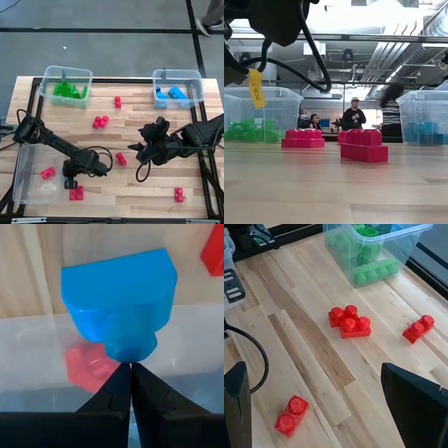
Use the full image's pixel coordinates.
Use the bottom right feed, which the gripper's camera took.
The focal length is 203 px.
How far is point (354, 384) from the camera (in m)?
0.388
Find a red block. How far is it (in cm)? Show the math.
Pixel: (292, 414)
Edge pixels: (281, 432), (302, 399)
Size in pixels = √((302 − 281)² + (432 − 399)²) = 39 px
Physical size ≈ 6.1 cm
Distance from the camera = focal length × physical size ÷ size in pixels = 203 × 6.1 ÷ 39 = 31.8 cm
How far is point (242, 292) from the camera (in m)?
0.356
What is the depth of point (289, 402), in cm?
33.8
